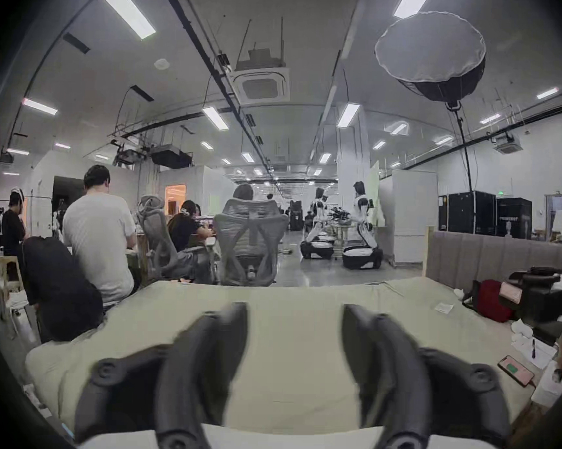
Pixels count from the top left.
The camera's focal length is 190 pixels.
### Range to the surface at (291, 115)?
6.24 m

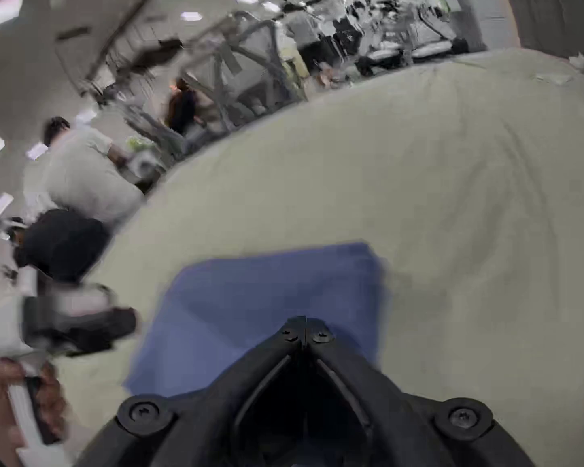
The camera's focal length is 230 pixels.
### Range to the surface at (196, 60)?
0.80 m

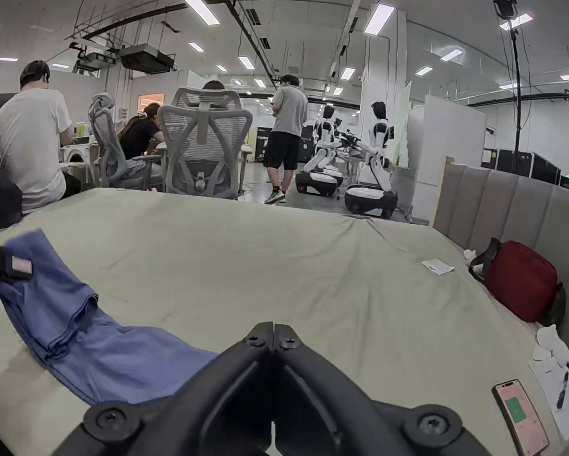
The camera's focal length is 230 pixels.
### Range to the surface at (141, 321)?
0.32 m

